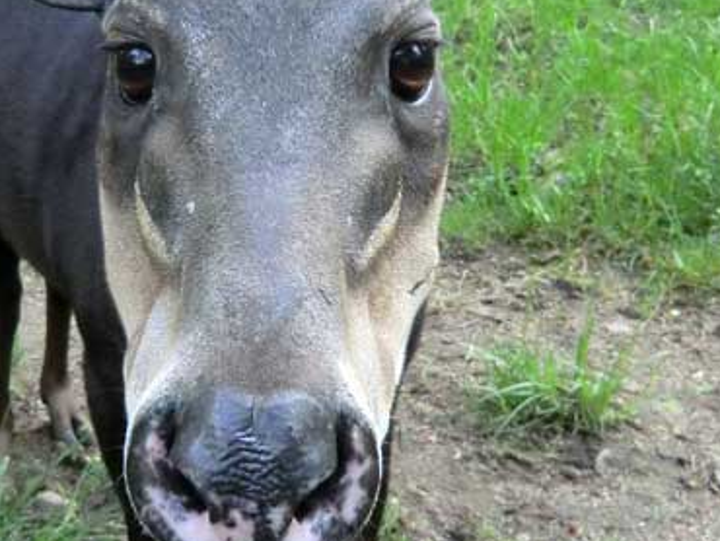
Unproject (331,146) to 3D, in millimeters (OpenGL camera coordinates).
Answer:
(-45, 192, -1998)

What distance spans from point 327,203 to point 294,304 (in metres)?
0.24

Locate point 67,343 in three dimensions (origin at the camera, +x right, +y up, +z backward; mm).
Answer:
(-922, -229, -4030)

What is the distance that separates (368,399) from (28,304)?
319cm

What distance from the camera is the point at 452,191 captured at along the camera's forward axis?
5.11 meters

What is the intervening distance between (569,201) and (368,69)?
9.38ft

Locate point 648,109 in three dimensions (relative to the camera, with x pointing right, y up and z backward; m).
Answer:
(1.15, 0.64, -5.22)

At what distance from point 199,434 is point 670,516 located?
2220mm

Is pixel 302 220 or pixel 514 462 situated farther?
pixel 514 462

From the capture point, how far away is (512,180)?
5018 mm

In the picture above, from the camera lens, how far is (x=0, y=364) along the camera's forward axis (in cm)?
383

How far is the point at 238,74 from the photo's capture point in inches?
80.4

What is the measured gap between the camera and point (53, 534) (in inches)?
135

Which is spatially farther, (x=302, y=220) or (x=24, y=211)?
(x=24, y=211)

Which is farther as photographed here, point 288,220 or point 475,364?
point 475,364

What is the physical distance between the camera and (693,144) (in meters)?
4.93

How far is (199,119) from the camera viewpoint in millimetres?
2036

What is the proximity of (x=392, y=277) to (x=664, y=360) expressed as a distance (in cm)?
225

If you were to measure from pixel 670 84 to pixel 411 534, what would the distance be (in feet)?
8.39

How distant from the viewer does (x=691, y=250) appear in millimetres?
4624

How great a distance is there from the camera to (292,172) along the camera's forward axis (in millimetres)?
1938

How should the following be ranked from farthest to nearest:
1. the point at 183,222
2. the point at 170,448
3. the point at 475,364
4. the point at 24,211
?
the point at 475,364 > the point at 24,211 > the point at 183,222 > the point at 170,448

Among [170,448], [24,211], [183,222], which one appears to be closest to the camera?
[170,448]
